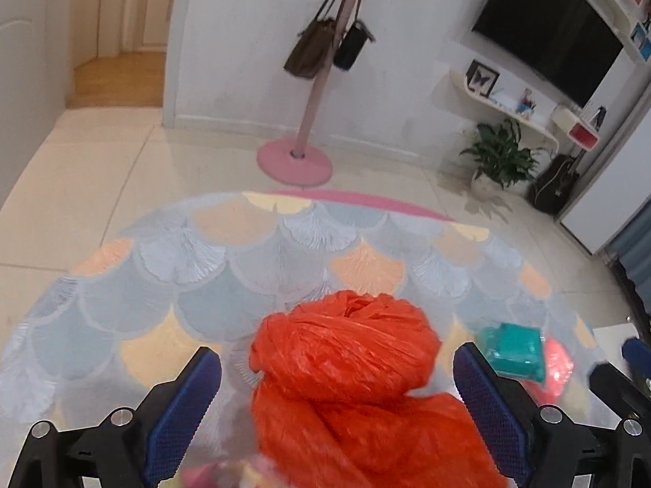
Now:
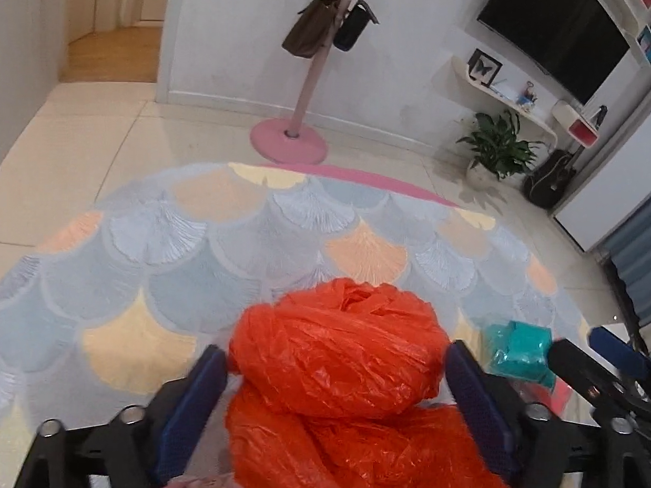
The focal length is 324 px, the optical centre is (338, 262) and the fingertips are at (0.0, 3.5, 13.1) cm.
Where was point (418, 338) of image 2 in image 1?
[408, 336]
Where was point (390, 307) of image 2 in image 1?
[385, 312]
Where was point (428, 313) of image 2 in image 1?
[419, 316]
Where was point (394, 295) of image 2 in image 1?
[389, 303]
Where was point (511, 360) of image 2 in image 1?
[502, 358]
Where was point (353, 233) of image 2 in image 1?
[355, 251]
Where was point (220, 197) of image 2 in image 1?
[236, 224]
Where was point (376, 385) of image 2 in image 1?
[372, 373]
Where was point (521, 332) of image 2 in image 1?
[512, 332]
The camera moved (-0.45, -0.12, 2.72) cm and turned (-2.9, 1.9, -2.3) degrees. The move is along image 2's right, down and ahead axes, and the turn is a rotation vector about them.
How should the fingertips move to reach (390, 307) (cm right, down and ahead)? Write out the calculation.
Match in image 1: (385, 312)
Lens distortion: small
Corrected for the turn = (385, 312) rotated by (2.9, -1.9, 2.3) degrees = (372, 297)
Disparity in x = 372 − 390 = -18 px
Pixels from centre = 372 − 338 = 34 px
Depth = (focal length × move right − pixels from centre × move ahead) ÷ disparity = (324 × (-0.45) − 34 × 2.72) ÷ (-18) = (-145.8 − 92.48) ÷ (-18) = -238.28 ÷ (-18) = 13.2 cm
Right of the camera = (x − centre x) × depth ÷ focal length = (390 − 338) × 13.2 ÷ 324 = 2.1 cm
Down from the camera = (y − centre y) × depth ÷ focal length = (307 − 262) × 13.2 ÷ 324 = 1.8 cm
Offset = (right, down, depth) − fingertips = (2.1, 1.8, 13.2) − (0.0, 3.5, 13.1) = (2.1, -1.7, 0.1) cm
Would closing now pinch that exact spot? maybe
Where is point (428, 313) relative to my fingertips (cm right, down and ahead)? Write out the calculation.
Match in image 1: (419, 316)
Lens distortion: small
Corrected for the turn = (419, 316) rotated by (2.9, -1.9, 2.3) degrees = (405, 302)
Disparity in x = 405 − 428 = -23 px
Pixels from centre = 405 − 338 = 67 px
Depth = (focal length × move right − pixels from centre × move ahead) ÷ disparity = (324 × (-0.45) − 67 × 2.72) ÷ (-23) = (-145.8 − 182.24) ÷ (-23) = -328.04 ÷ (-23) = 14.3 cm
Right of the camera = (x − centre x) × depth ÷ focal length = (428 − 338) × 14.3 ÷ 324 = 4.0 cm
Down from the camera = (y − centre y) × depth ÷ focal length = (313 − 262) × 14.3 ÷ 324 = 2.3 cm
Offset = (right, down, depth) − fingertips = (4.0, 2.3, 14.3) − (0.0, 3.5, 13.1) = (4.0, -1.2, 1.2) cm
Would closing now pinch that exact spot? maybe
